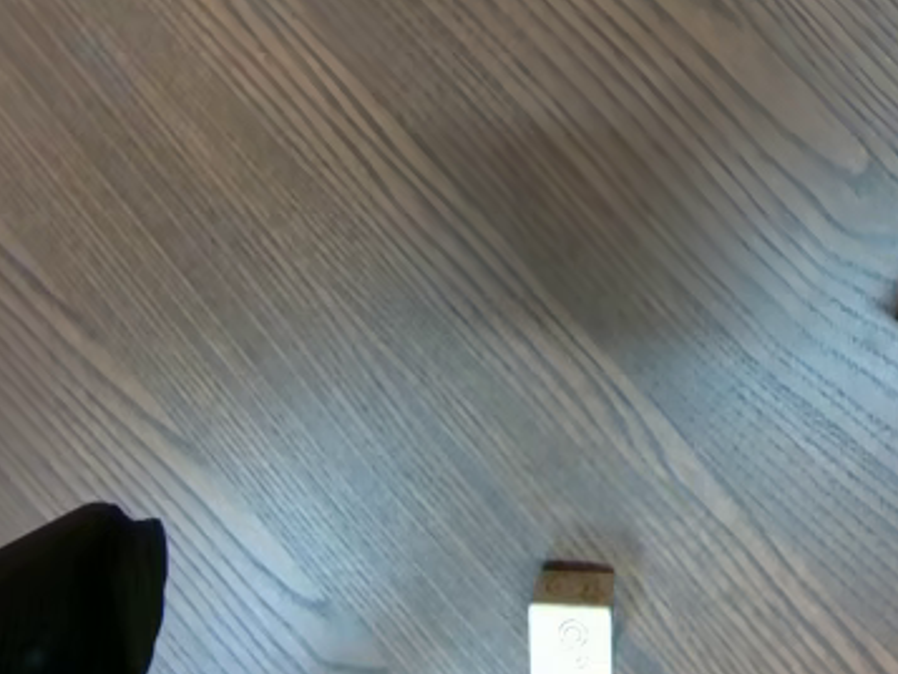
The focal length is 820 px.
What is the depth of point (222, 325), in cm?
34.2
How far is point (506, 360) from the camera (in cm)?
32.5
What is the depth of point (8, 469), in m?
0.365
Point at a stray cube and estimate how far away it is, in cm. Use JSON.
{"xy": [569, 612], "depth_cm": 30.1}
